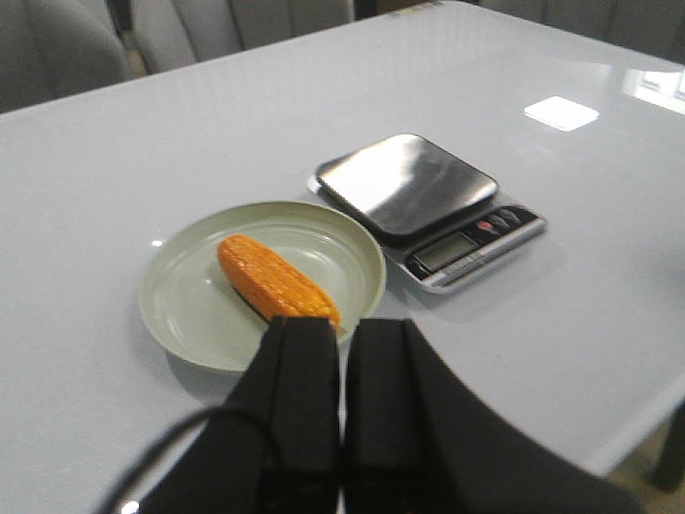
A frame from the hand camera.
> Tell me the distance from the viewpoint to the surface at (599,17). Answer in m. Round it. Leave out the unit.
1.05
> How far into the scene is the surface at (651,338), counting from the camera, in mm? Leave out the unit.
397
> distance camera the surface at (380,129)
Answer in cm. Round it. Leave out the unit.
69
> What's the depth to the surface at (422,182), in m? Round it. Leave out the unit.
0.51
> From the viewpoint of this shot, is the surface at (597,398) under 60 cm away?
Yes.
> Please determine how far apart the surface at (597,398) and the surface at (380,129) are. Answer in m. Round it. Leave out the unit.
0.43
